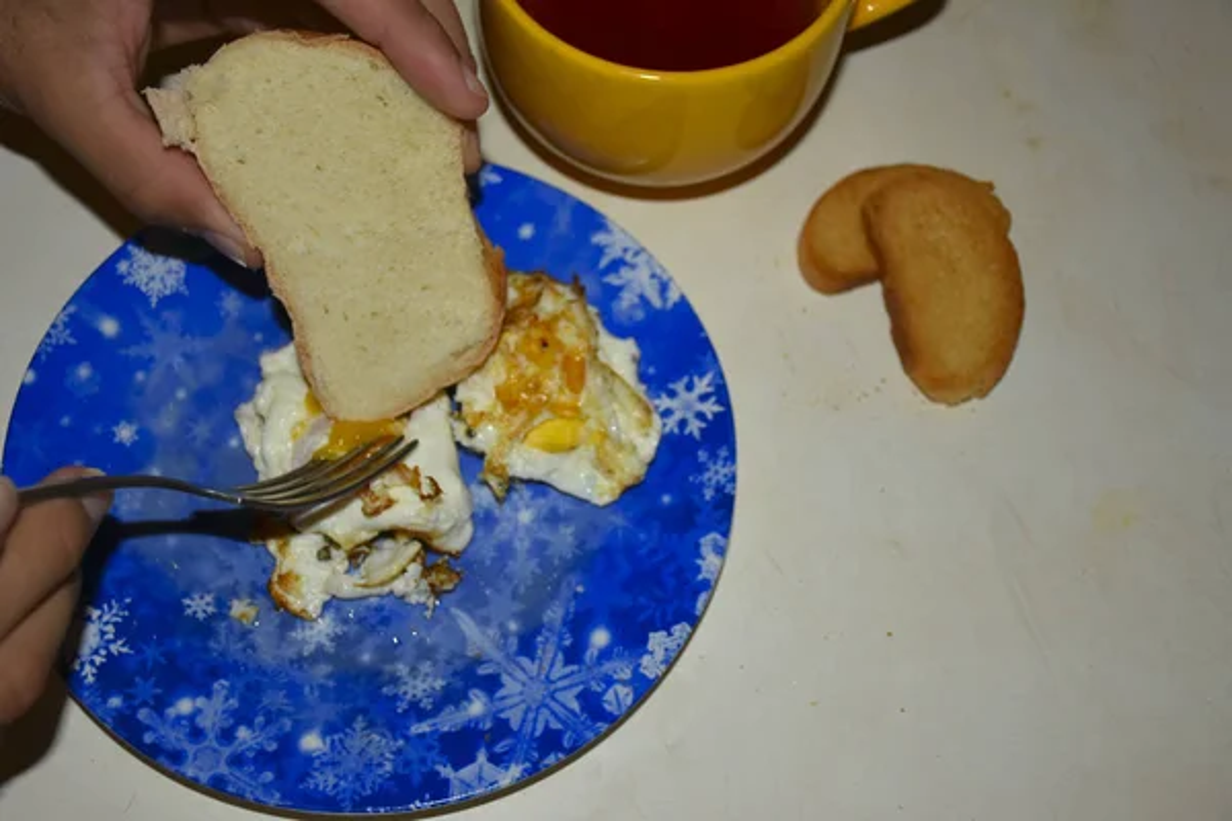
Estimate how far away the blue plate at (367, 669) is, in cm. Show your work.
Endpoints: (4, 468), (735, 468)
True size ≈ 21.4 cm
Apparent size = 735 - 4 = 731 px
Focal length ≈ 1330 px
Distance = focal length * true size / apparent size = 1330 * 21.4 / 731 = 38.9 cm
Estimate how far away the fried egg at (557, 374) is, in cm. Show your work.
Endpoints: (575, 281), (575, 497)
True size ≈ 6.4 cm
Apparent size = 497 - 281 = 216 px
Distance = focal length * true size / apparent size = 1330 * 6.4 / 216 = 39.4 cm
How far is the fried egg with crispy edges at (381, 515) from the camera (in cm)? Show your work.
Endpoints: (291, 344), (291, 614)
True size ≈ 7.8 cm
Apparent size = 614 - 344 = 270 px
Distance = focal length * true size / apparent size = 1330 * 7.8 / 270 = 38.4 cm
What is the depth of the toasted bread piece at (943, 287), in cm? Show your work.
Endpoints: (925, 173), (981, 398)
True size ≈ 7.6 cm
Apparent size = sqrt((981 - 925)^2 + (398 - 173)^2) = 232 px
Distance = focal length * true size / apparent size = 1330 * 7.6 / 232 = 43.6 cm
